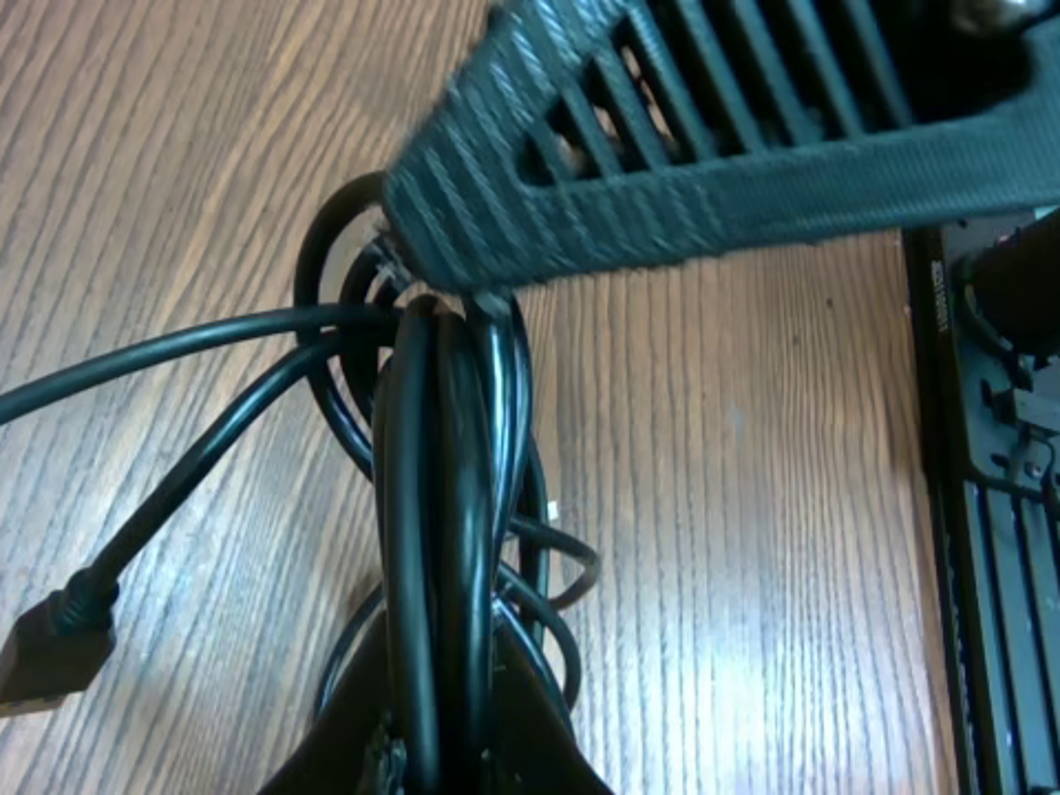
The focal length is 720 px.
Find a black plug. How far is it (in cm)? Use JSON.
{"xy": [58, 648], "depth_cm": 12.3}
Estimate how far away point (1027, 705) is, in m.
0.30
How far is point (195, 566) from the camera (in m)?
0.26
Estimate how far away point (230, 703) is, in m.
0.24
